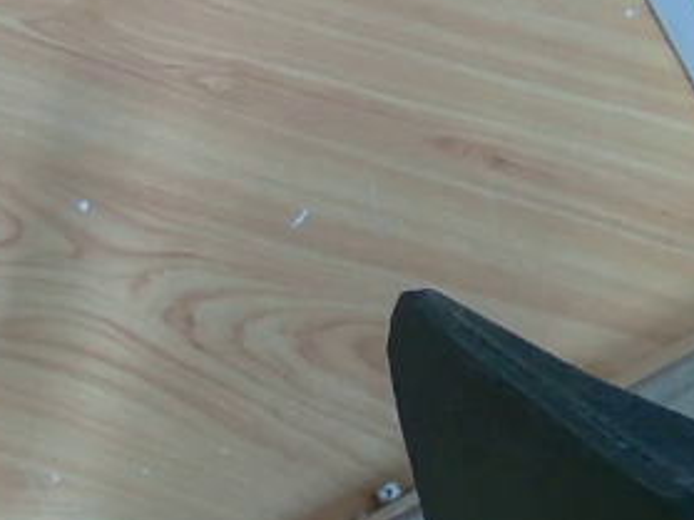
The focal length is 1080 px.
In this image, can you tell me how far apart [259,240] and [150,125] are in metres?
0.05

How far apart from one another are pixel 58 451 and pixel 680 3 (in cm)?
22.8

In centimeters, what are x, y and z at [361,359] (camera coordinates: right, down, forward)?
(0.3, 2.8, 32.5)

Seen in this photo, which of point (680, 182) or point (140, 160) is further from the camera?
point (680, 182)

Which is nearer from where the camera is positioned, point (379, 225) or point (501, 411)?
point (501, 411)

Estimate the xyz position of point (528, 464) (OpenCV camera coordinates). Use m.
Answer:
(0.016, 0.019, 0.111)

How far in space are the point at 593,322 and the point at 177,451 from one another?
129 mm

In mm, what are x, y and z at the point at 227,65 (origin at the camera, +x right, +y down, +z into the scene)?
(-36, -59, 325)

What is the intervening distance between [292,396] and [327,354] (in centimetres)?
1.6

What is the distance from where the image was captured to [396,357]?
0.15 metres

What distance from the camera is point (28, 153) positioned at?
0.30 m

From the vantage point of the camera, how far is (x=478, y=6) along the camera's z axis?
0.35 meters

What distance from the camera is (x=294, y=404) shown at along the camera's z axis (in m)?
0.32

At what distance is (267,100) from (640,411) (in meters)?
0.23

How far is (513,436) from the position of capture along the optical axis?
11.4cm

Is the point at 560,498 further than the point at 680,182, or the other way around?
the point at 680,182

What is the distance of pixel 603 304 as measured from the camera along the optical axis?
347mm

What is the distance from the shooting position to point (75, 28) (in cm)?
31.3

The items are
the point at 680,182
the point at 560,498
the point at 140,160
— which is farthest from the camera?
the point at 680,182

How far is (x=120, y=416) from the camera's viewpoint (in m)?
0.30

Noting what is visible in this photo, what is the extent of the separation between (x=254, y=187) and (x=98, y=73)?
5.8cm

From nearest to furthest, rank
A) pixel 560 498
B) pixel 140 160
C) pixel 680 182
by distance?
pixel 560 498 → pixel 140 160 → pixel 680 182

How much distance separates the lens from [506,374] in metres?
0.12
